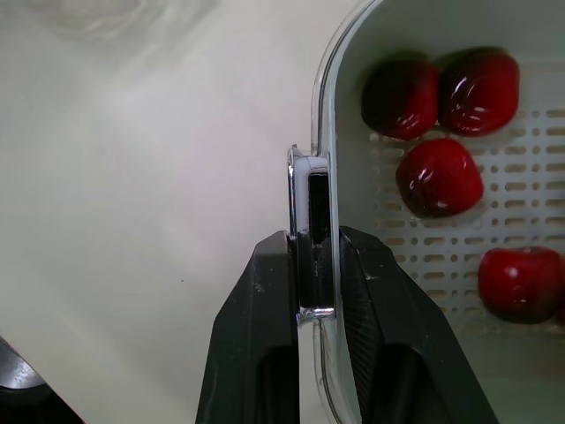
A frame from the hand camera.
<question>Guess how far the white slotted colander at <530, 213> is from the lens. In mm, please.</question>
<answer>About 154 mm from the camera.</answer>
<question>Say the depth of point <443, 299>. In mm, please.</question>
<answer>Its depth is about 156 mm.</answer>
<question>How far away does point <454, 124> sit from the point where this was shot in mm?</question>
<answer>About 137 mm from the camera.</answer>
<question>Find the depth of point <105, 351>. In mm, please.</question>
<answer>Close to 178 mm.</answer>
<question>How far away from the viewer does point <535, 126> sit in mm?</question>
<answer>Approximately 149 mm.</answer>
